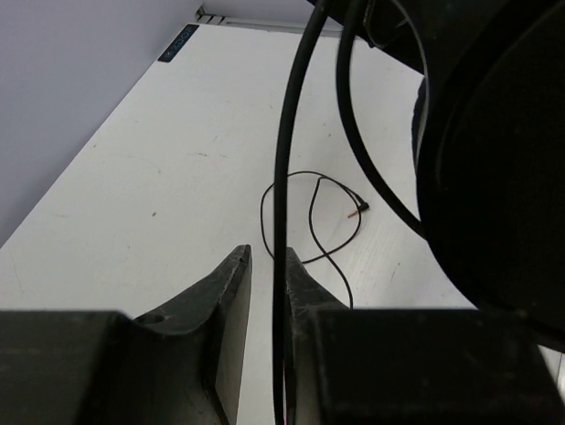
**Question:** How far away from the viewer does point 271,284 sit in centimetres?
**Answer:** about 41.3 cm

**Question:** Estimate the distance between the camera and point 21,14. [centimetres]
**Answer:** about 48.2 cm

**Question:** camera to the plug near 359,209 distance pls
[centimetres]
**Answer:** about 42.8 cm

**Question:** From the camera, how far is point 377,133 in centimetres?
**Answer:** about 47.8 cm

**Question:** farther from camera: point 172,54 or point 185,248?
**Answer:** point 172,54

